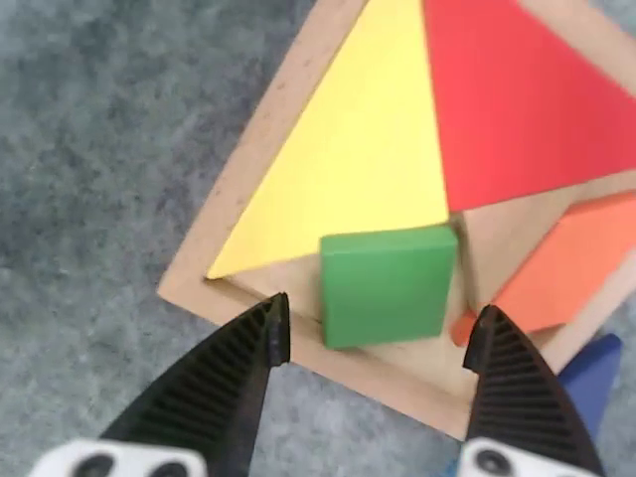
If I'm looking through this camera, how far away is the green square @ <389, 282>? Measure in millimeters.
Its depth is about 122 millimeters.
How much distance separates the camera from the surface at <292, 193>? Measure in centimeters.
Roughly 11.7 centimeters from the viewpoint.
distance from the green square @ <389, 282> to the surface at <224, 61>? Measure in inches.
It comes to 2.8 inches.
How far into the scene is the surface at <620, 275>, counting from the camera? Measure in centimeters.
The surface at <620, 275> sits about 13.0 centimeters away.
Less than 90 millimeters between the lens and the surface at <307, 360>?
no
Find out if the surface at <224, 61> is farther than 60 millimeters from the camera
yes
